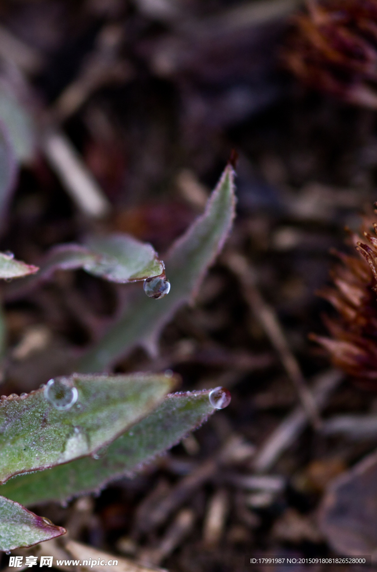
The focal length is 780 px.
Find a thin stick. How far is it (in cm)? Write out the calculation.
Position in the image: (273, 330)
Endpoints: (228, 251), (319, 426)
Size in pixels = √((319 − 228)² + (426 − 251)²) = 197 px
Real size ≈ 1.9 cm
Distance = focal length × real size ÷ size in pixels = 780 × 1.9 ÷ 197 = 7.5 cm
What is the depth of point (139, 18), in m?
0.09
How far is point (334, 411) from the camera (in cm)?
7.1
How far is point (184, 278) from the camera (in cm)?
6.3
